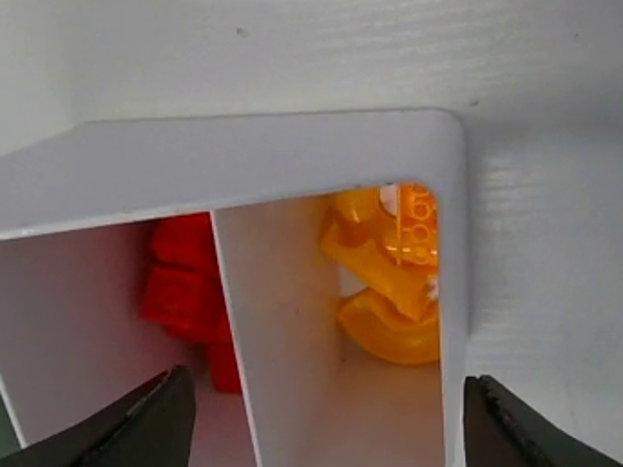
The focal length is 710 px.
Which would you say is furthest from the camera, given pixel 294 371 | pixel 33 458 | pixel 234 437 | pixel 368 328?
pixel 368 328

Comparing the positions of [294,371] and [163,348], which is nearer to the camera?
[294,371]

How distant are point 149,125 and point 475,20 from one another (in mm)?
112

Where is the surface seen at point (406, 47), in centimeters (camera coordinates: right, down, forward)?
(3.0, -5.7, 22.4)

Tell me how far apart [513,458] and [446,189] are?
0.091 metres

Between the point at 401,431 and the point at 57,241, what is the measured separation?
116 millimetres

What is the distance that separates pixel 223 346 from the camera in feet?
0.813

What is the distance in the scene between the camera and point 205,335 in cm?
23.1

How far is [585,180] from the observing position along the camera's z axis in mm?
222

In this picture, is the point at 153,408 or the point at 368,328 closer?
the point at 153,408

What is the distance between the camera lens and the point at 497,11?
212mm

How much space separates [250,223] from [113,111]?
0.110 metres

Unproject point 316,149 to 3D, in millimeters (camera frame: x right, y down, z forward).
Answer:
(1, -22, 195)

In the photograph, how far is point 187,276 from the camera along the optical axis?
0.215m

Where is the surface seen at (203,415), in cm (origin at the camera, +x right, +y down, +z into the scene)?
(-3.7, 6.3, 24.1)

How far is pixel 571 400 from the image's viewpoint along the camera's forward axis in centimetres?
25.3

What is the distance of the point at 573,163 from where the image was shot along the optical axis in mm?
222

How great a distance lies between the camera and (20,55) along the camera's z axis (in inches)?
10.36

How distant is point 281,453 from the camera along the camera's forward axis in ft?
0.639

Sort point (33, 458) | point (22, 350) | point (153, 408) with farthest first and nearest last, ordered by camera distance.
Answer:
point (22, 350)
point (153, 408)
point (33, 458)

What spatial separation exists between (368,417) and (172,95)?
0.128 metres

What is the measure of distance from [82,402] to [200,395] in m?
0.064

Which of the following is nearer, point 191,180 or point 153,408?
point 153,408
